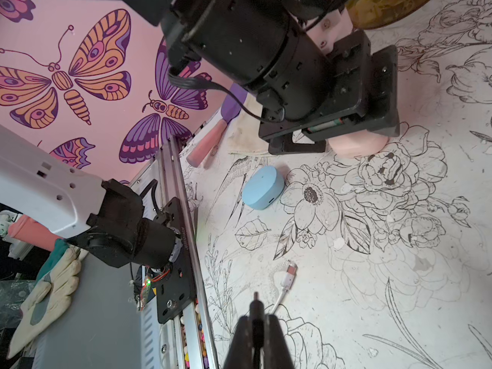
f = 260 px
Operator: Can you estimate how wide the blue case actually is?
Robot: 5.6 cm.
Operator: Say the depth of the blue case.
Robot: 32.2 cm.
